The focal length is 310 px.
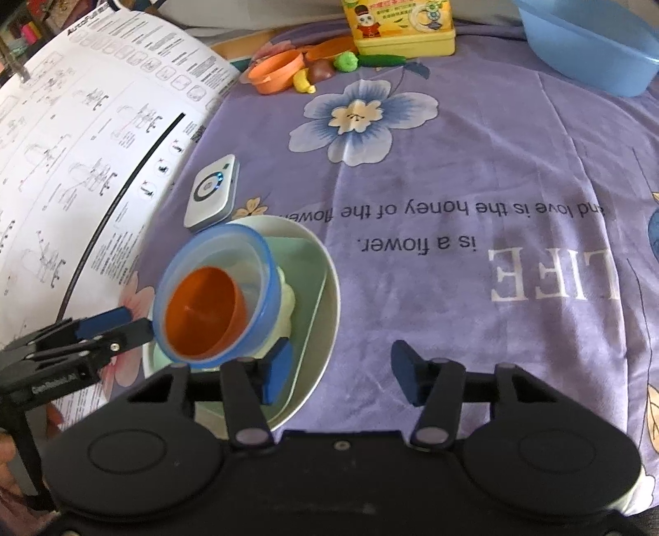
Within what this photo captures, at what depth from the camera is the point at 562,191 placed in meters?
0.20

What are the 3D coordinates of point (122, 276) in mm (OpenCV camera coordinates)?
(-299, 6, 340)

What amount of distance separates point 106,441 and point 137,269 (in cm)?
35.4

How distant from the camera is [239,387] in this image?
7.5 centimetres

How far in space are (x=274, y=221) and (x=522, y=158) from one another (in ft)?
0.74

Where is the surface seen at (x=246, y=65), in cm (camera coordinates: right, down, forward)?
(-20.9, -45.7, 54.1)

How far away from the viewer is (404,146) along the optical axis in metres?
0.27

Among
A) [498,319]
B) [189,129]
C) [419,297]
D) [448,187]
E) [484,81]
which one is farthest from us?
[189,129]

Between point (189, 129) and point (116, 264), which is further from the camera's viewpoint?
point (189, 129)

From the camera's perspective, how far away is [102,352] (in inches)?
5.72

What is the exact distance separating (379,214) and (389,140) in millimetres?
96

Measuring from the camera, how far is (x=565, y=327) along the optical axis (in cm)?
15.3

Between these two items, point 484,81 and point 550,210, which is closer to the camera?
point 550,210

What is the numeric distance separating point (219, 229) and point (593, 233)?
282 millimetres

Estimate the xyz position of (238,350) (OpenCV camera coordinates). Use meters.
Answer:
(-0.059, 0.045, 0.165)

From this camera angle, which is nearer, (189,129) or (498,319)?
(498,319)

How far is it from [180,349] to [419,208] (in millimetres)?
202

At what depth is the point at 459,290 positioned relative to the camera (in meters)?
0.19

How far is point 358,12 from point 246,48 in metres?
0.32

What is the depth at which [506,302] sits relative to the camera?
0.18m

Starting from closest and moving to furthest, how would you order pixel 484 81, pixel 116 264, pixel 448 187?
pixel 448 187
pixel 484 81
pixel 116 264

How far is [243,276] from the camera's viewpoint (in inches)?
7.49

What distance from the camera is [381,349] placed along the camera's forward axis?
0.19m
